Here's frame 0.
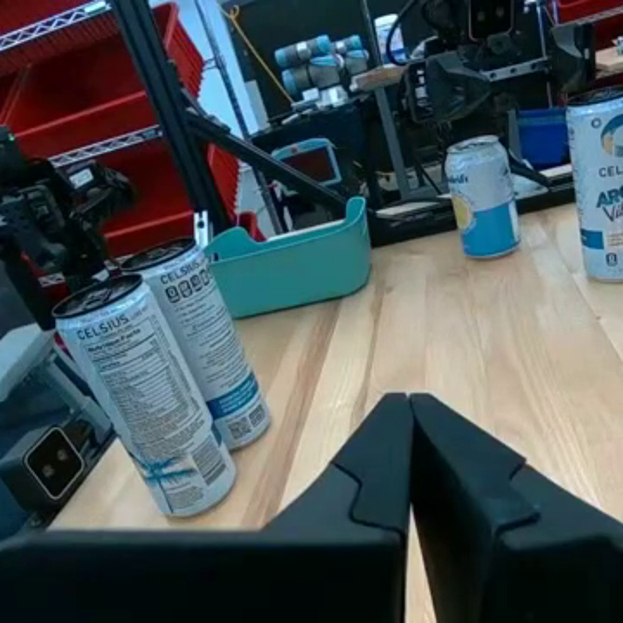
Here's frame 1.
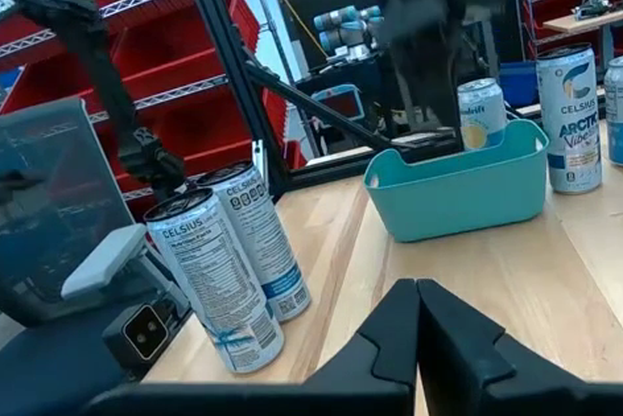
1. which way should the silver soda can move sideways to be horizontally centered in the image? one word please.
Left.
